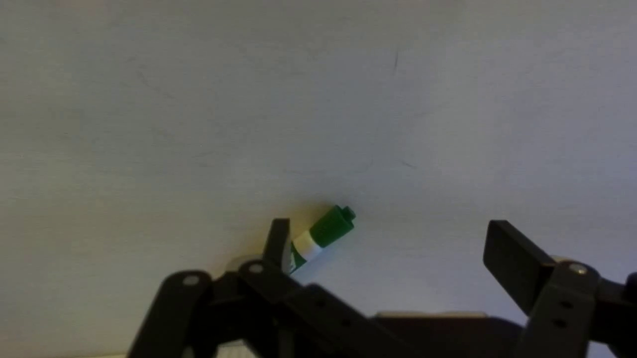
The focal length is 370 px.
(1) How distant is the marker near (331,227) from point (60,283)?
Solution: Around 18.2cm.
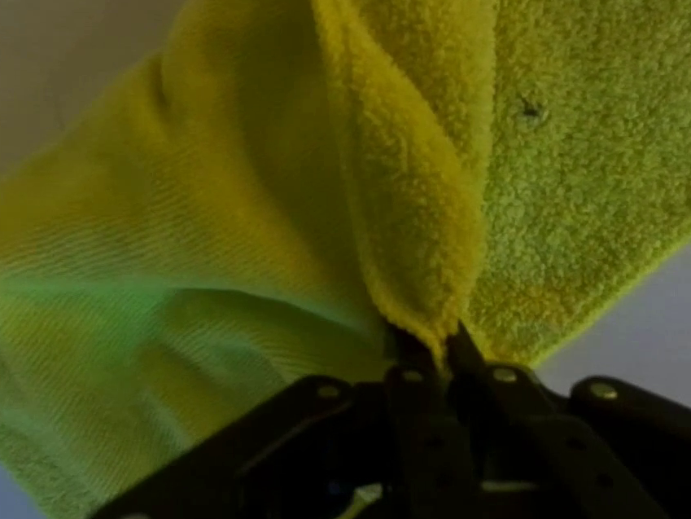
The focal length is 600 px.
(2) How distant is point (296,103) from point (690,102)?
Solution: Around 10.4cm.
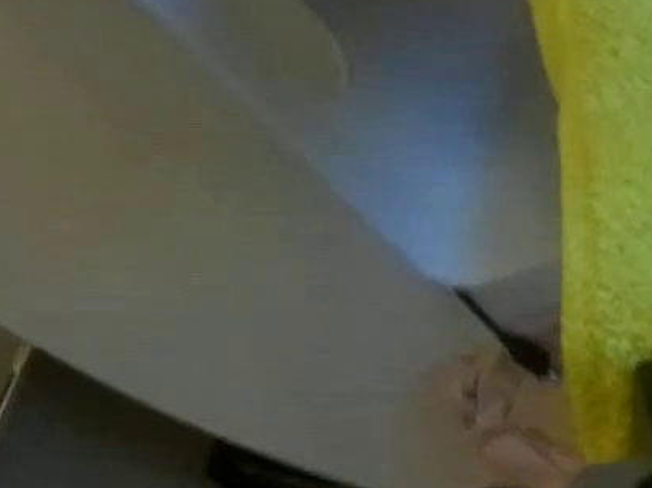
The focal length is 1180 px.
(3) How distant is point (138,66) from point (369,157)?
Solution: Around 24.6cm.
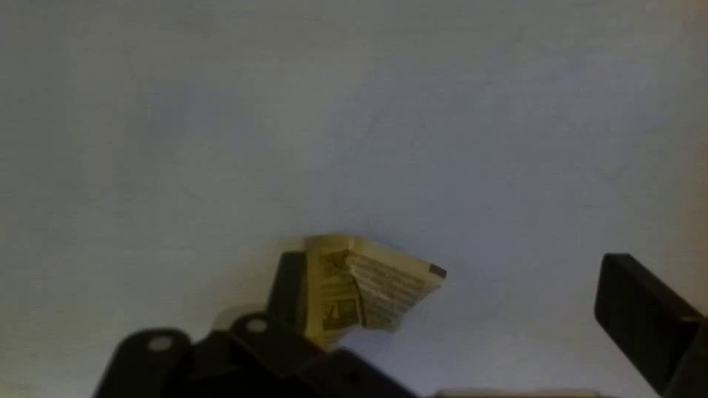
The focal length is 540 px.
(4) How distant is point (562,103) from the table near (453,111)?
Solution: Around 4.0cm.
